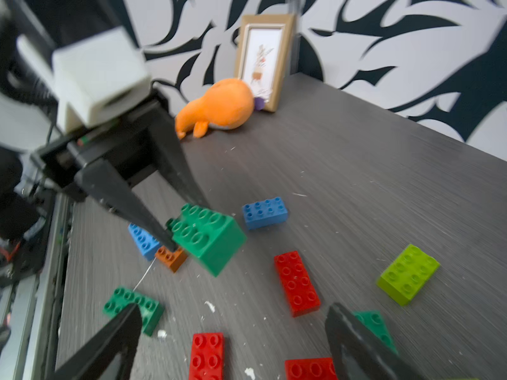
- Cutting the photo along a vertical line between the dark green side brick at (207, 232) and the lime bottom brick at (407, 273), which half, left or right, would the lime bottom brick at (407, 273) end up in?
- right
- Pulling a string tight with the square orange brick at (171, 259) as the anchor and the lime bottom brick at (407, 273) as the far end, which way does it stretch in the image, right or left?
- right
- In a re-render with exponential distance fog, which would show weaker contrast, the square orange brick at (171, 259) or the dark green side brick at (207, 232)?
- the square orange brick
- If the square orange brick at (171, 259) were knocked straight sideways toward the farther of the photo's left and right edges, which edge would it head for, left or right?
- right
